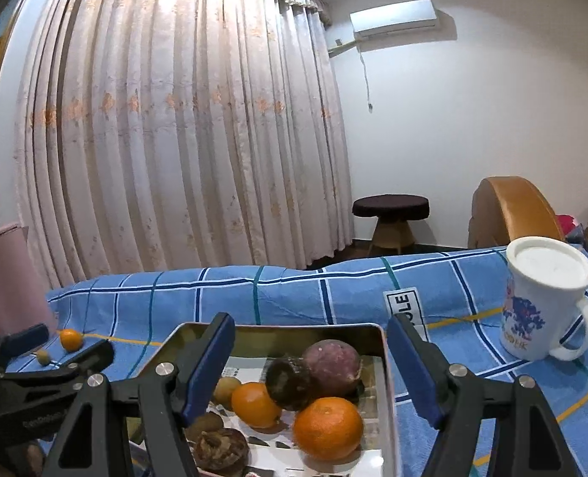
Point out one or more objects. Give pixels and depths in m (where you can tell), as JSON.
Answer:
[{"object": "small tan fruit", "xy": [43, 355]}, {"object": "metal tin", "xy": [273, 331], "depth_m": 0.226}, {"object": "purple fruit", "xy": [334, 365], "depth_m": 0.170}, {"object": "white lidded mug", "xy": [546, 300]}]

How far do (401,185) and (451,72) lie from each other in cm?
119.8

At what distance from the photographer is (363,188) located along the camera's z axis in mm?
2413

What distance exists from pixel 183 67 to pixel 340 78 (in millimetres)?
1654

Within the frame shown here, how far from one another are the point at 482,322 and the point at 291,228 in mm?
1636

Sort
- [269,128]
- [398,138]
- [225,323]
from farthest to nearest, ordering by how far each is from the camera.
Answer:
1. [398,138]
2. [269,128]
3. [225,323]

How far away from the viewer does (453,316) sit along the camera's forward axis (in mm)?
227

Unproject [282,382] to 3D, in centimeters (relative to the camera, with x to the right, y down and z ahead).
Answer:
(-0.9, 9.5, 15.3)

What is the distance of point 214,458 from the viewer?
115 millimetres

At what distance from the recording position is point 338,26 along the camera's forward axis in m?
1.945

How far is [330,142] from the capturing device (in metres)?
2.148

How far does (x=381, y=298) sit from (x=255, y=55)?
1.743 metres

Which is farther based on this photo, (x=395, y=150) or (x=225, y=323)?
(x=395, y=150)

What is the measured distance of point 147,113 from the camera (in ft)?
3.262

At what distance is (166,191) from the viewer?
3.659ft

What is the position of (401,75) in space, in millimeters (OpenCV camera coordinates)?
(941, -1495, 1862)

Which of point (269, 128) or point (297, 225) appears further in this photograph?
point (297, 225)

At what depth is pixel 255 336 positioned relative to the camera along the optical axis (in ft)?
0.762
